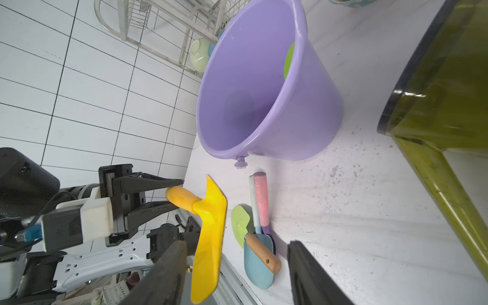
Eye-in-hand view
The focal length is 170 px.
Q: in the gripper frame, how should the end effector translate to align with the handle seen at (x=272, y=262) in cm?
You point straight at the handle seen at (x=272, y=262) after moving 5.9 cm right and 19.9 cm down.
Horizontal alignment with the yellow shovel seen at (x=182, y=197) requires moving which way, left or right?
Relative to the gripper, the yellow shovel seen at (x=182, y=197) is on the left.
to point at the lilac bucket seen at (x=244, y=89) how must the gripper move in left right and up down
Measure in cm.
To center the lilac bucket seen at (x=244, y=89) on the tool axis, the gripper moves 1.3 cm right and 3.9 cm up.
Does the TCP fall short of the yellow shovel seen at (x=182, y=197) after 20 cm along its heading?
No.
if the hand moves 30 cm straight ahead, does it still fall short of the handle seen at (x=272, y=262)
No.
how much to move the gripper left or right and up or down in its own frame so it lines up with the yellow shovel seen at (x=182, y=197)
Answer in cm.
The alignment correction needed for the yellow shovel seen at (x=182, y=197) in the gripper's frame is 6.9 cm left and 5.2 cm down.
